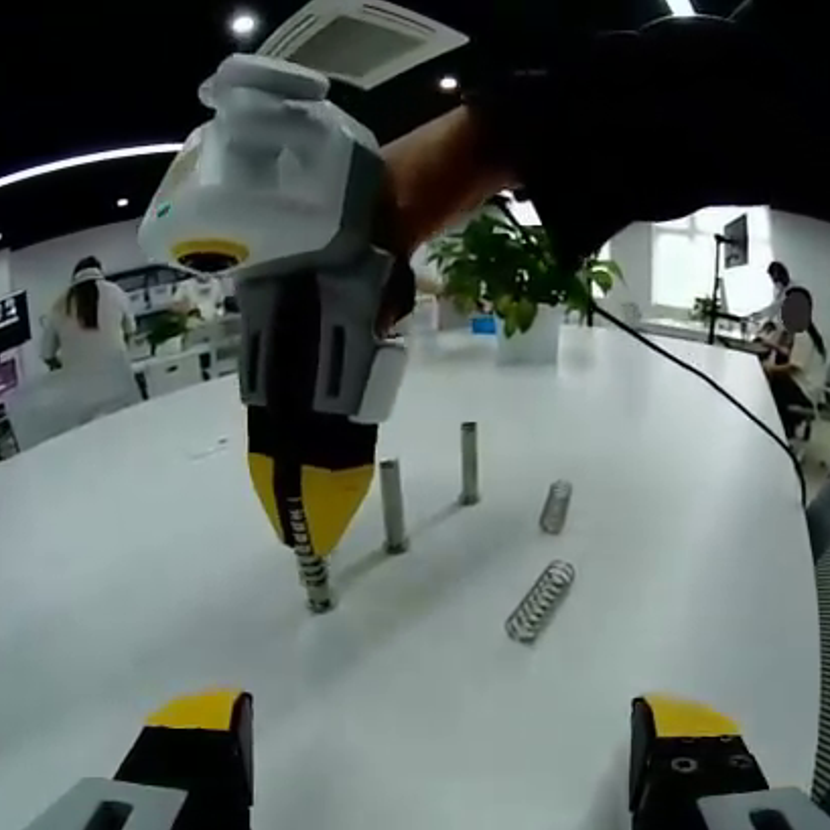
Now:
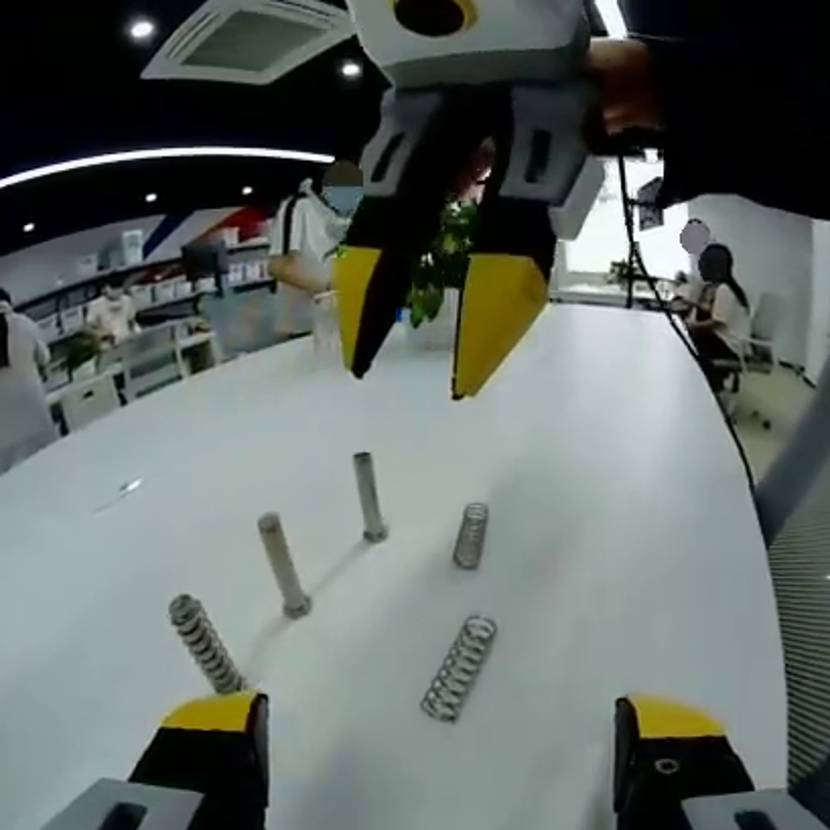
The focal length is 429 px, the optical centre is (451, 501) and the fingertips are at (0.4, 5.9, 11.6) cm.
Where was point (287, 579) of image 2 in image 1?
[393, 515]
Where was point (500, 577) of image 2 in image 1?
[579, 542]
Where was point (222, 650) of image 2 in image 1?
[327, 568]
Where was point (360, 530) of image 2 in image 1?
[456, 492]
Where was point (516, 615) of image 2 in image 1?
[591, 571]
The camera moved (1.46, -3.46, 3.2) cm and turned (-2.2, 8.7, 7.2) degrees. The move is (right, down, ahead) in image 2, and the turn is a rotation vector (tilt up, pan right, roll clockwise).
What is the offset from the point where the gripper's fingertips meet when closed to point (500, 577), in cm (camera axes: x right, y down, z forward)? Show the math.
Match in image 1: (579, 542)
Lens distortion: small
Without the rotation = (579, 542) rotated by (2.2, -8.7, -7.2) degrees = (513, 513)
Disparity in y = 513 - 577 = -64 px
Pixels from centre = 513 - 501 = 12 px
Depth = (focal length * move down - pixels from centre * move ahead) / disparity = (429 * (-3.46) - 12 * 3.2) / (-64) = (-1484.34 - 38.4) / (-64) = -1522.74 / (-64) = 23.8 cm
Right of the camera = (x - centre x) * depth / focal length = (500 - 451) * 23.8 / 429 = 2.7 cm
Down from the camera = (y - centre y) * depth / focal length = (577 - 501) * 23.8 / 429 = 4.2 cm
Offset = (right, down, depth) - fingertips = (2.7, 4.2, 23.8) - (0.4, 5.9, 11.6) = (2.3, -1.7, 12.2) cm
Is that point where the fingertips would close? no
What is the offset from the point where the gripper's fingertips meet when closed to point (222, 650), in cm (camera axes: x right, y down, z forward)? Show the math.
Match in image 1: (327, 568)
Lens distortion: too large to triangulate
Depth by eye: about 16.1 cm
Right of the camera: about -10.1 cm
Down from the camera: about 6.5 cm
Offset = (right, down, depth) - fingertips = (-10.1, 6.5, 16.1) - (0.4, 5.9, 11.6) = (-10.5, 0.6, 4.5) cm
Is that point where the fingertips would close? no
